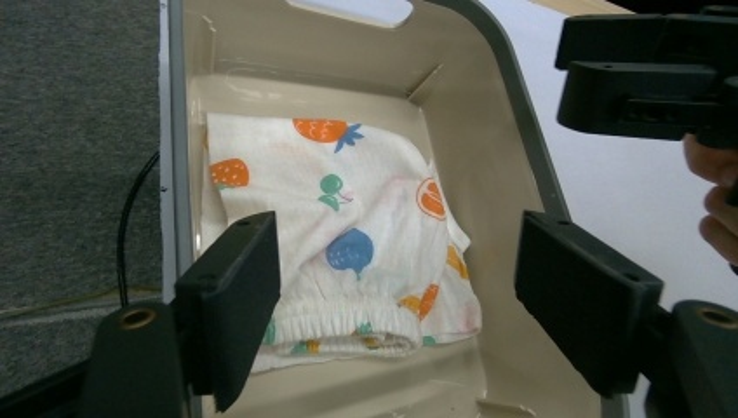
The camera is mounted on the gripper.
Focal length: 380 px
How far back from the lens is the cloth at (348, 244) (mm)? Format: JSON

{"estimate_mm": 216}

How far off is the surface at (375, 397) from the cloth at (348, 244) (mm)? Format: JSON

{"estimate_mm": 88}

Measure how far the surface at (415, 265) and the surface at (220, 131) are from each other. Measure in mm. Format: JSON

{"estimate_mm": 135}

